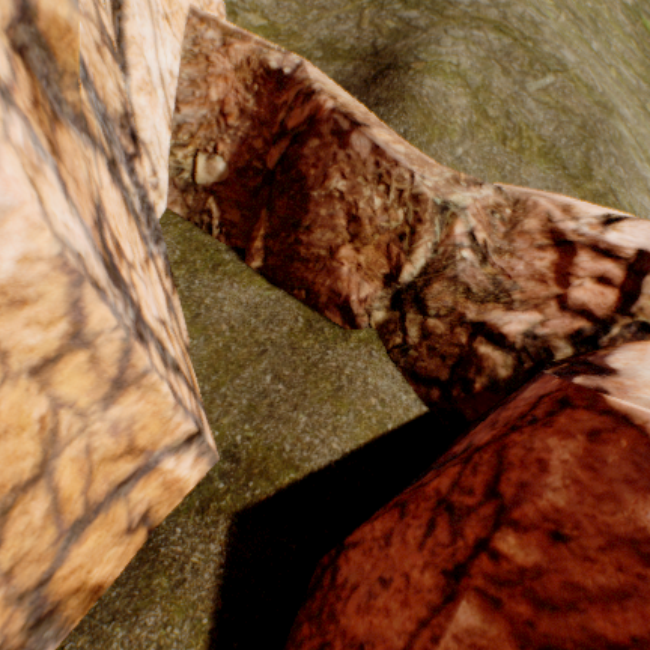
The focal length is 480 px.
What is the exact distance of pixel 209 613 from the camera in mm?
5406

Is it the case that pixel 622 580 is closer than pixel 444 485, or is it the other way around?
pixel 622 580

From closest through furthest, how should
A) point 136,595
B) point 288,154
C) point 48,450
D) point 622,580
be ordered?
point 622,580 < point 48,450 < point 136,595 < point 288,154

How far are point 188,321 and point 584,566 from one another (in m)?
7.02

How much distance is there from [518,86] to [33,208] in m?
12.8

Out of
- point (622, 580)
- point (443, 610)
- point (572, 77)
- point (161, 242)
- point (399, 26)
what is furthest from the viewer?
point (399, 26)

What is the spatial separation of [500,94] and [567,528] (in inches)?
458

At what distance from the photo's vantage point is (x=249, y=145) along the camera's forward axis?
10.6 meters

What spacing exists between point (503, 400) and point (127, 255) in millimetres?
4950

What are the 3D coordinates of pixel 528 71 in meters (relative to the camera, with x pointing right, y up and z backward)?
(5.63, 6.95, -12.87)

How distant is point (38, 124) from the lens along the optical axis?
424 cm

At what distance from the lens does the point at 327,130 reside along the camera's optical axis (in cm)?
905

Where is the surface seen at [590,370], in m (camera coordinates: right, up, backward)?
(3.27, -0.56, -5.65)

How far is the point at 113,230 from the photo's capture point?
17.7 ft

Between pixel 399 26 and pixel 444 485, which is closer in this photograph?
pixel 444 485

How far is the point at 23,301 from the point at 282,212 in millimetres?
5916

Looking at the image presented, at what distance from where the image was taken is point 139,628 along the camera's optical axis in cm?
535

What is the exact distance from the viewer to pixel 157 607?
18.0 ft

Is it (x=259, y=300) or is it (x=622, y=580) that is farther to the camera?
(x=259, y=300)

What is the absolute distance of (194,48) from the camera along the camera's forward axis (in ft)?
38.9

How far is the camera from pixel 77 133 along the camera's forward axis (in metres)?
5.25

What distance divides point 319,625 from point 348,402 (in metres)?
3.10

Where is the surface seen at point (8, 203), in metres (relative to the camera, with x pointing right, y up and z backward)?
(-2.11, 0.81, -3.44)
